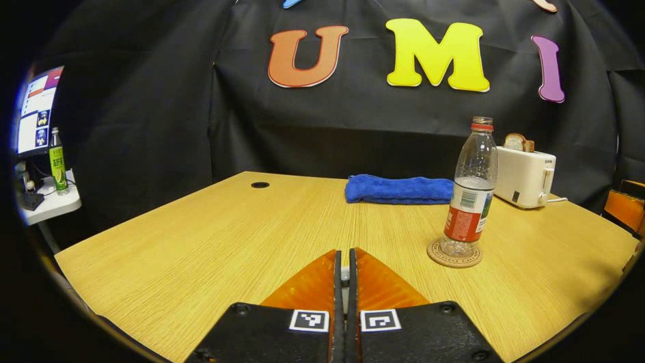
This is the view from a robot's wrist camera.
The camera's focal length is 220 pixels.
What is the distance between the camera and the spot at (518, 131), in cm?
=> about 46.4 cm
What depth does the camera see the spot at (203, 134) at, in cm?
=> about 77.3 cm
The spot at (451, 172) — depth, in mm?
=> about 579 mm
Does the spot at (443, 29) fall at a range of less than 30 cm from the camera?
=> no
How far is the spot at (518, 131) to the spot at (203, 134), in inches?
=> about 45.7 in
